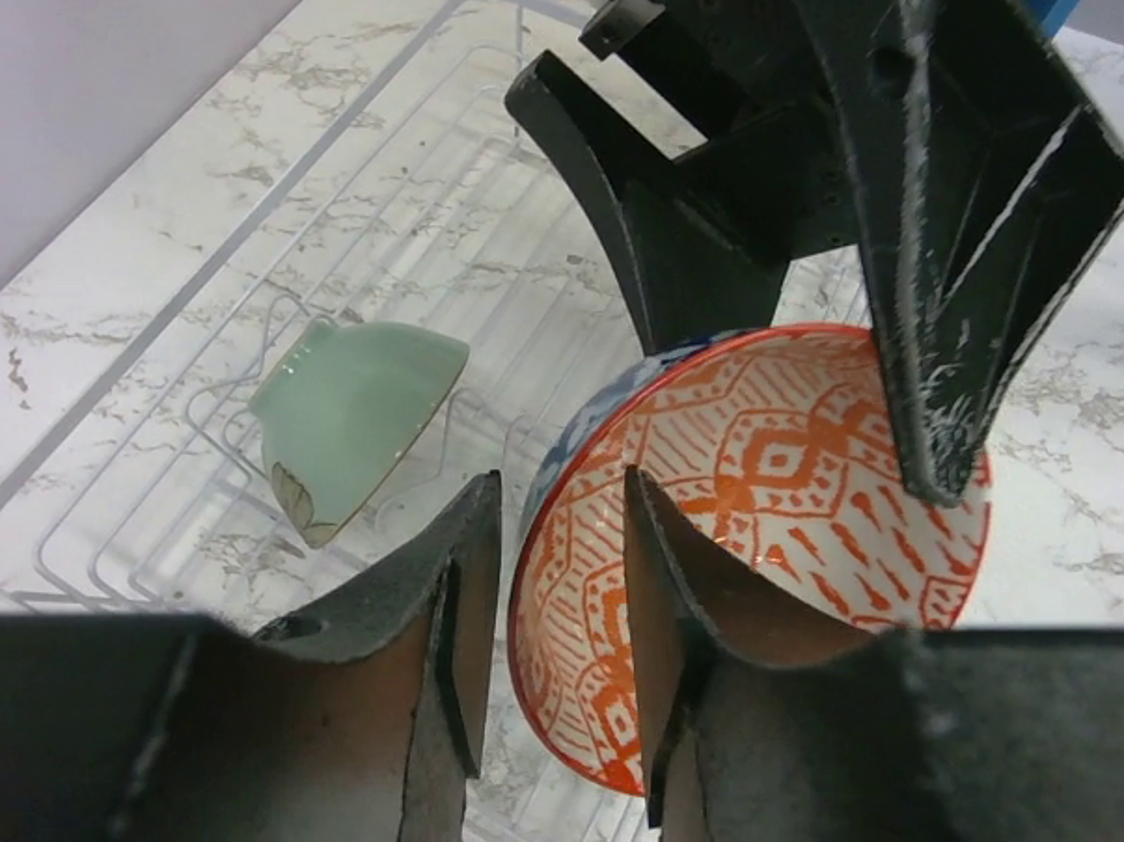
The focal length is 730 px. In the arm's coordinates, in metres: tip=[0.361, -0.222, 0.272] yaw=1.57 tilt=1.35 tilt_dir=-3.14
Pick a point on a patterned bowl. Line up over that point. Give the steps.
Patterned bowl: at (759, 427)
Going straight down, the gripper lands at: (563, 501)
Error right in the picture ≈ 0.047 m
Error up in the picture ≈ 0.023 m
Picture right, in the arm's axes = (cos(yaw), sin(yaw)) = (cos(1.57), sin(1.57)) = (0.001, 1.000)
Picture up, in the arm's axes = (-sin(yaw), cos(yaw)) = (-1.000, 0.001)
Move = error right × picture right + error up × picture up = 0.047 × (0.001, 1.000) + 0.023 × (-1.000, 0.001) = (-0.023, 0.047) m
New position = tip + move = (0.361, -0.222) + (-0.023, 0.047) = (0.338, -0.175) m
Distance to move = √((-0.023)² + 0.047²) = 0.052 m
Lined up to begin with (within 0.02 m)? 0.052 ≥ 0.02, so no
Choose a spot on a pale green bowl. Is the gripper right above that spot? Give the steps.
Pale green bowl: at (355, 393)
Going straight down, the gripper lands at: (563, 501)
Error right in the picture ≈ -0.093 m
Error up in the picture ≈ 0.092 m
Picture right, in the arm's axes = (cos(yaw), sin(yaw)) = (cos(1.57), sin(1.57)) = (0.001, 1.000)
Picture up, in the arm's axes = (-sin(yaw), cos(yaw)) = (-1.000, 0.001)
Move = error right × picture right + error up × picture up = -0.093 × (0.001, 1.000) + 0.092 × (-1.000, 0.001) = (-0.092, -0.093) m
New position = tip + move = (0.361, -0.222) + (-0.092, -0.093) = (0.269, -0.315) m
Distance to move = √((-0.092)² + (-0.093)²) = 0.131 m
Lined up (within 0.02 m)? 0.131 ≥ 0.02, so no
